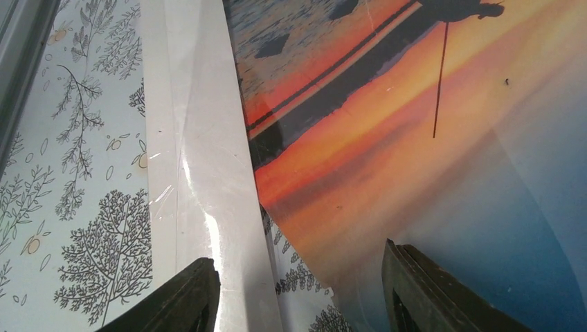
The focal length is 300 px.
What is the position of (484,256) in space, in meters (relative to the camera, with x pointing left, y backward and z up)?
(-0.059, -0.091, -0.027)

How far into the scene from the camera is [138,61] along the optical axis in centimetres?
18.5

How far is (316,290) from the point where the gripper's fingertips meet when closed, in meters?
0.01

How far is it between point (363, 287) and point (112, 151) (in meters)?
0.14

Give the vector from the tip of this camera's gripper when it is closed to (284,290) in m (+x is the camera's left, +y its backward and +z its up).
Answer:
(0.005, -0.010, -0.009)

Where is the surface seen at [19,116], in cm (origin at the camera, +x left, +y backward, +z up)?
(18.9, -20.2, 3.6)

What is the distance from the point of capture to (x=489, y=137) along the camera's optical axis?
104mm

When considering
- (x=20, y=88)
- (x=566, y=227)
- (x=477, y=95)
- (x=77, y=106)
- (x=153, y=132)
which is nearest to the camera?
(x=566, y=227)

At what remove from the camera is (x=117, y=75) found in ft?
0.61

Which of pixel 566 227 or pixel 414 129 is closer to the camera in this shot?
pixel 566 227

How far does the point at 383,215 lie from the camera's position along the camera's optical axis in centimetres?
10.5

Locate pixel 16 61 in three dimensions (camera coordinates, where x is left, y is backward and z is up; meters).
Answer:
(0.223, -0.236, 0.086)

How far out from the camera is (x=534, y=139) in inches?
3.92

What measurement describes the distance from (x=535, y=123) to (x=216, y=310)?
0.403 feet

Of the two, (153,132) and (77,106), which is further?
(77,106)

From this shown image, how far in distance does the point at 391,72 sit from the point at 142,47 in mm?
158

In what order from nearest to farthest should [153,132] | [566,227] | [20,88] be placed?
[566,227] < [153,132] < [20,88]

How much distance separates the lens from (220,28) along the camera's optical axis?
17.0 cm

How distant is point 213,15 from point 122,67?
0.07 metres

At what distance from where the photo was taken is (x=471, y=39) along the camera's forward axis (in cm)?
12.1

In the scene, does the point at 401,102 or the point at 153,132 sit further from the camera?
the point at 153,132

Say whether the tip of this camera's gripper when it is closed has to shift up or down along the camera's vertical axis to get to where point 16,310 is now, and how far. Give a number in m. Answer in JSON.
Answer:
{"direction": "down", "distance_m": 0.033}

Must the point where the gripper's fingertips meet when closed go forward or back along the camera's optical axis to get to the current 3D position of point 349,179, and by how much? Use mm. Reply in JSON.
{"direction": "forward", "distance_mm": 18}

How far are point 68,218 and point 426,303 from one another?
169 mm

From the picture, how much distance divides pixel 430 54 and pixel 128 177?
15.3 centimetres

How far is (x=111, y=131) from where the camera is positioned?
16.7 centimetres

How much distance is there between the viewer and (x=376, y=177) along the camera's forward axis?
0.364 feet
